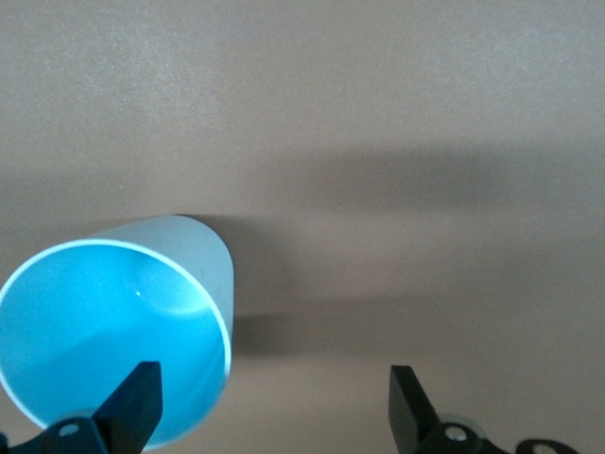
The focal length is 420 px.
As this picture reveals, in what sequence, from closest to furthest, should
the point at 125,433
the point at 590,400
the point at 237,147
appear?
1. the point at 125,433
2. the point at 237,147
3. the point at 590,400

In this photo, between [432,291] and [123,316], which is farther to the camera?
[432,291]

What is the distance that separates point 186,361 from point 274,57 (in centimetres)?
14.4

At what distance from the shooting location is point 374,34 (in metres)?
0.191

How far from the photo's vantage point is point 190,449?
9.51 inches

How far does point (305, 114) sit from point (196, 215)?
0.072 m

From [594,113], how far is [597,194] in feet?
0.135

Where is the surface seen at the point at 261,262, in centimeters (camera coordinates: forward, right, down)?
(21.5, -2.1, 1.8)

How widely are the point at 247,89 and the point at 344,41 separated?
5.0 centimetres

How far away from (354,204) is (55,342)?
0.143m

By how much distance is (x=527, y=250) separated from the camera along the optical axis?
219 millimetres

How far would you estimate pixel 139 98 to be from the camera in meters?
0.194

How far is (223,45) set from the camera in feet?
0.624

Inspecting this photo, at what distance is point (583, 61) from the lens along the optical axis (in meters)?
0.197

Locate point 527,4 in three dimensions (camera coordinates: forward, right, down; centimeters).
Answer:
(19.1, 10.2, -10.1)

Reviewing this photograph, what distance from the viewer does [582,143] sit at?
0.207 m

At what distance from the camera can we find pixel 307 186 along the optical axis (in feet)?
0.679

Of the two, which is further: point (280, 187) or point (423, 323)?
point (423, 323)

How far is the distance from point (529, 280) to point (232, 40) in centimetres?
19.3

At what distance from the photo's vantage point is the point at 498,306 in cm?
22.6

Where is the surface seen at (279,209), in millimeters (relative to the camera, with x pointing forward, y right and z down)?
(209, -11, -9)

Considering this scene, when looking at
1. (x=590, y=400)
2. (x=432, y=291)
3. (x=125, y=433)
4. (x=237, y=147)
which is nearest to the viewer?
(x=125, y=433)

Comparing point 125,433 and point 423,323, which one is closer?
point 125,433
